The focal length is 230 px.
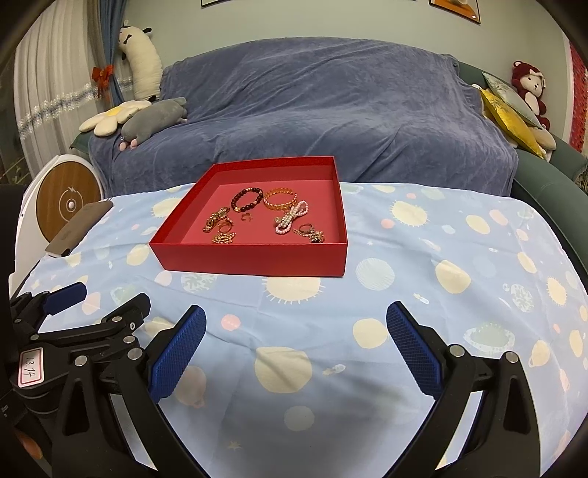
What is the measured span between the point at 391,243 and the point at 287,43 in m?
1.432

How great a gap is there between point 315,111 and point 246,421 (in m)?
1.084

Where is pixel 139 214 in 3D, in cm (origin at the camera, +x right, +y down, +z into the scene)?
(-32.4, -5.0, 39.2)

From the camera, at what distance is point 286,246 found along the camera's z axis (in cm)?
22.4

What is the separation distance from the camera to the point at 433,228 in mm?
303

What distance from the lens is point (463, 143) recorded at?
688 mm

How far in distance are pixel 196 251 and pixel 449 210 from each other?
0.406m

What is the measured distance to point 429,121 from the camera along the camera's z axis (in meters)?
0.790

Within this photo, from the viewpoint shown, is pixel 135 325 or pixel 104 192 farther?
pixel 104 192

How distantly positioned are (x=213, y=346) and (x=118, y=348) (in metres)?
0.131

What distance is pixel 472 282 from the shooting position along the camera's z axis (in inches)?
8.03

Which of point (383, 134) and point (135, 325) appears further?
point (383, 134)

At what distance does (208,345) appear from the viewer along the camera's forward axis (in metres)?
0.195

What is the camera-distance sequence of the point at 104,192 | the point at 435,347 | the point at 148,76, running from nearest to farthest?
the point at 435,347 < the point at 104,192 < the point at 148,76

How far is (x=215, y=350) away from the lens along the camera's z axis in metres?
0.191

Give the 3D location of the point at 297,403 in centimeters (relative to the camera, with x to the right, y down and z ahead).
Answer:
(0.2, 13.6, 15.1)

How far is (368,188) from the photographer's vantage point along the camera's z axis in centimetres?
39.8

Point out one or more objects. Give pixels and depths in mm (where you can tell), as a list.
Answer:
- pearl strand [291,217]
- dark bead bracelet [247,199]
- gold watch [215,219]: 342 mm
- pendant chain [311,232]
- gold chain bangle [280,199]
- dark phone-like slab [79,228]
